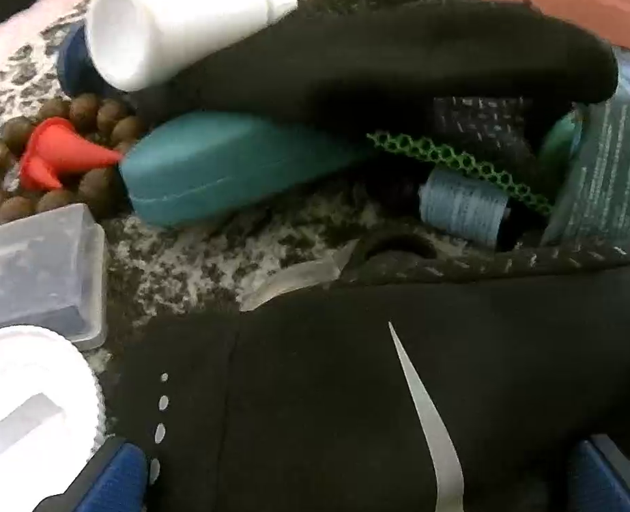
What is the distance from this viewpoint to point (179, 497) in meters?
0.10

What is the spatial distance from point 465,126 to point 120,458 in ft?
0.44

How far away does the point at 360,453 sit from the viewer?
0.329 ft

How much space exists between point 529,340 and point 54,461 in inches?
5.20

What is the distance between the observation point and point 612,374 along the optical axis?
3.89 inches

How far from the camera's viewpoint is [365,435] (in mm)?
103

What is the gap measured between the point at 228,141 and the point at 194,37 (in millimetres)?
38

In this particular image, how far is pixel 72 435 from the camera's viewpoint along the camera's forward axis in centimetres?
10.0

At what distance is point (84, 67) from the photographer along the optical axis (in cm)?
18.8

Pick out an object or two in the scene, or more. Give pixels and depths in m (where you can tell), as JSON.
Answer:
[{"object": "dark green packet", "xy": [625, 169]}, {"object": "silver swoosh", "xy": [447, 470], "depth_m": 0.097}, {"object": "thread spool", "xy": [461, 207]}, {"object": "white bottle", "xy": [181, 19], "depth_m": 0.120}, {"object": "red cone", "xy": [65, 155], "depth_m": 0.163}, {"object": "teal case", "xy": [236, 169], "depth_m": 0.132}]

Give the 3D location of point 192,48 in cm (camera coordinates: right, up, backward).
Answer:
(-3.9, 6.5, -12.7)

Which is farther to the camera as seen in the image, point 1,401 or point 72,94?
point 72,94

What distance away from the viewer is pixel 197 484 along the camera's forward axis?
0.339ft

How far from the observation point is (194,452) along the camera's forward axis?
0.355 feet

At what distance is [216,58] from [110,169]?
0.07 m

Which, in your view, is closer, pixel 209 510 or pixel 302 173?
pixel 209 510

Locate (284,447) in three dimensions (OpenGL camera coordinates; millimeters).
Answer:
(-8, -48, -105)

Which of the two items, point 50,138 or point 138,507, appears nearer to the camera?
point 138,507
